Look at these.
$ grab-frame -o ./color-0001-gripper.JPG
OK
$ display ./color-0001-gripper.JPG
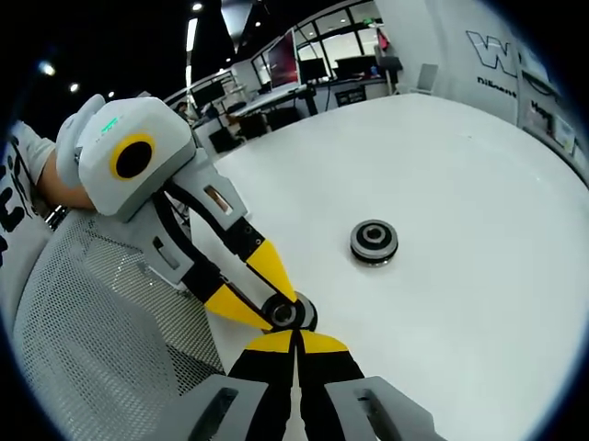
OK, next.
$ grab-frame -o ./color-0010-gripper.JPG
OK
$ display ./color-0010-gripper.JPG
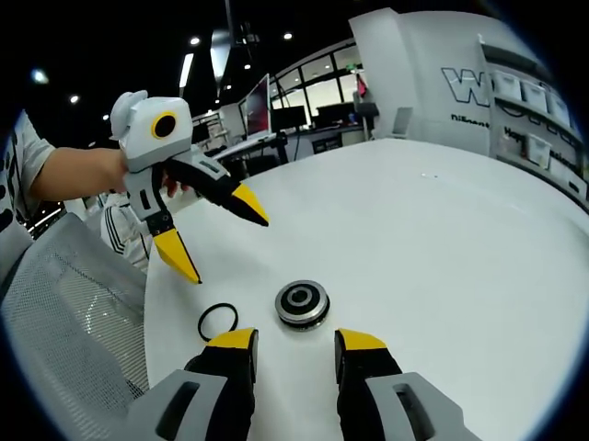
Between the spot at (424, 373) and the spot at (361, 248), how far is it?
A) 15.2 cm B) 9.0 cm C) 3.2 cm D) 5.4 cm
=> A)
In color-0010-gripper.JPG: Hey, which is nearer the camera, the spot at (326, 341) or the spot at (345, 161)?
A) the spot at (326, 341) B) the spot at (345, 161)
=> A)
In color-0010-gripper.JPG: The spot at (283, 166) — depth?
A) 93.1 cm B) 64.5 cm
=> B)
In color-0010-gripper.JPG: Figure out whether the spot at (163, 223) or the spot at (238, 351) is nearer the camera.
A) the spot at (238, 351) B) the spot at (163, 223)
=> A)
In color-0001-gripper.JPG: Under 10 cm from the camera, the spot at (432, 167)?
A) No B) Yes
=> A)
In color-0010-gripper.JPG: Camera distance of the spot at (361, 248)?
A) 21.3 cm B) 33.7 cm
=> A)
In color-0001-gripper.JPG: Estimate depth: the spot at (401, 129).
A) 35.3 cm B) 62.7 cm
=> A)
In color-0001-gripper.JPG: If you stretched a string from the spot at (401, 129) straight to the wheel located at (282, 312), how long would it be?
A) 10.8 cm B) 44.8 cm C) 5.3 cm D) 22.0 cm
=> B)
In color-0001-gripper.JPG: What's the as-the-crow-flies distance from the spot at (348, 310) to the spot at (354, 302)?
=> 0.9 cm
